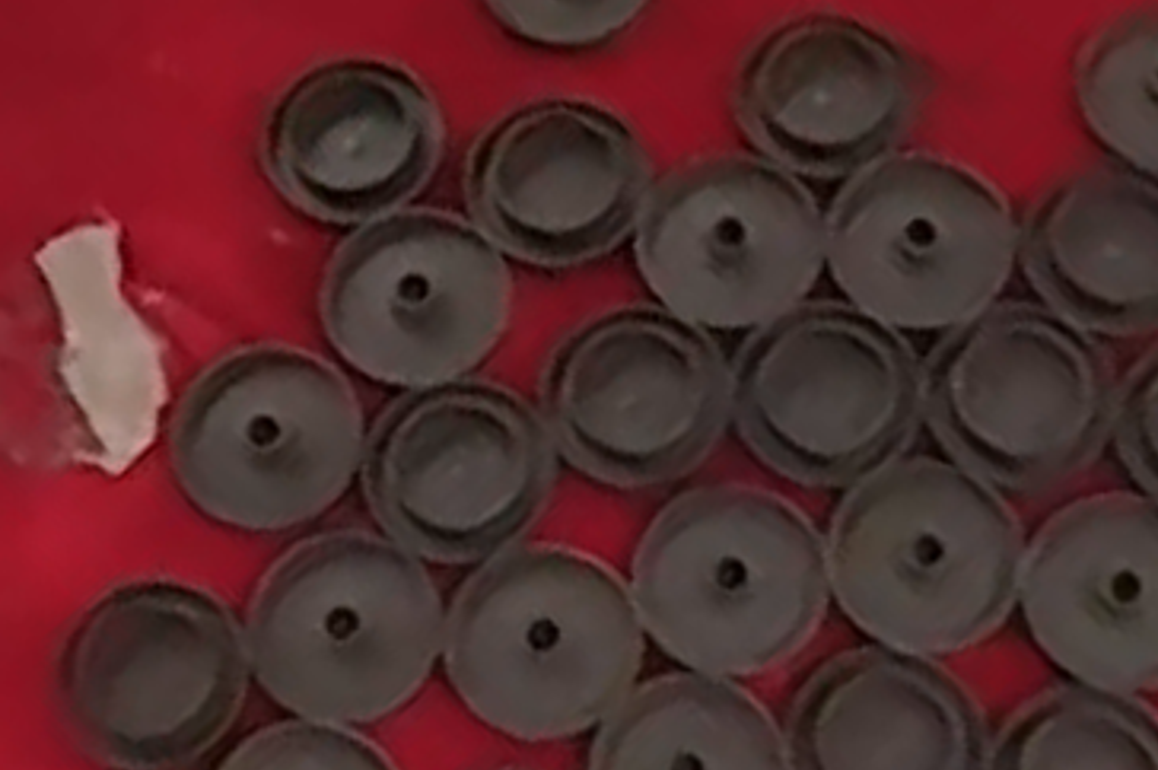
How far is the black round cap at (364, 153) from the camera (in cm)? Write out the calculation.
Edge pixels: (262, 145), (443, 145)
Real span ≈ 3.4 cm
Apparent span = 443 - 262 = 181 px
Focal length ≈ 2320 px
Distance from the camera = focal length × real span / apparent span = 2320 × 3.4 / 181 = 43.6 cm
